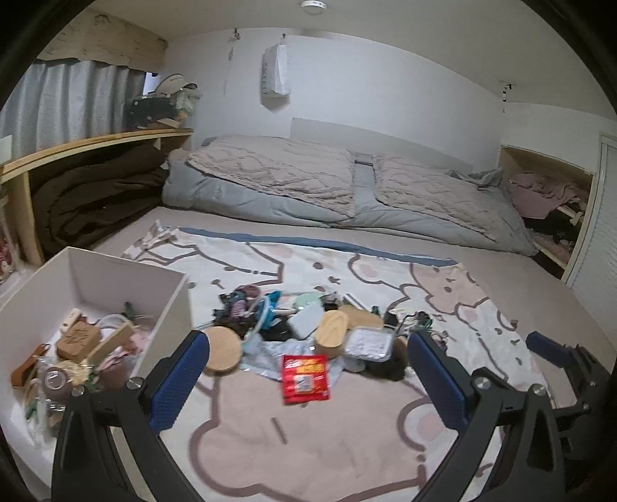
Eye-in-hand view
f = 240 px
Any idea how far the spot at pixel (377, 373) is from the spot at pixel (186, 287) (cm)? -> about 29.5 cm
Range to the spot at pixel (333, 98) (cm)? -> about 100.8 cm
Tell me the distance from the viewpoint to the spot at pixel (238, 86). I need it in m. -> about 0.958 m
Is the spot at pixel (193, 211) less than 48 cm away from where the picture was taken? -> no
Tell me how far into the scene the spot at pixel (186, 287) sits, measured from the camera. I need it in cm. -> about 27.8 cm
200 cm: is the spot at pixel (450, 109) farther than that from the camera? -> no
